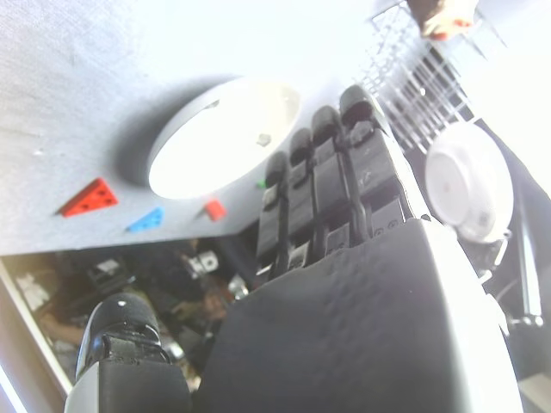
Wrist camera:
20 cm — is the point at 312,61 closer than that to the camera?

No.

The point at 129,160 and the point at 523,290: which is further from the camera?

point at 523,290

Which is the more distant of the point at 249,24 and the point at 516,140?

point at 516,140

What is the distance between the camera and the point at 308,33 (centimetres)? Digits only.

27.4

How much distance lies between the point at 312,61 and the point at 159,89, point to point (centimetres)? Digits only.

18.1

The point at 523,290 from the point at 249,24, distance (centimetres)? Digits only.

69.6

